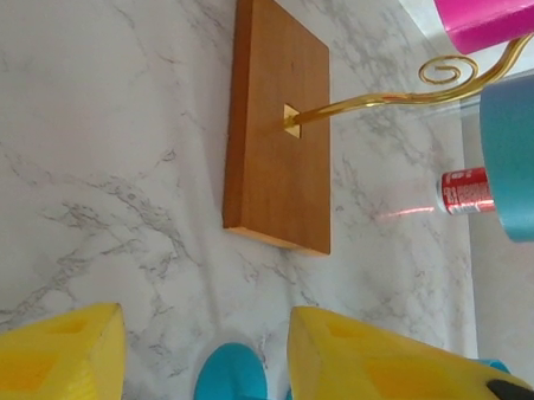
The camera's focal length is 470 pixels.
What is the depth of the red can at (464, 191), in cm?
67.8
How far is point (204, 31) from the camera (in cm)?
36.7
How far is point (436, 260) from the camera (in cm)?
63.8
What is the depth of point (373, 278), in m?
0.499
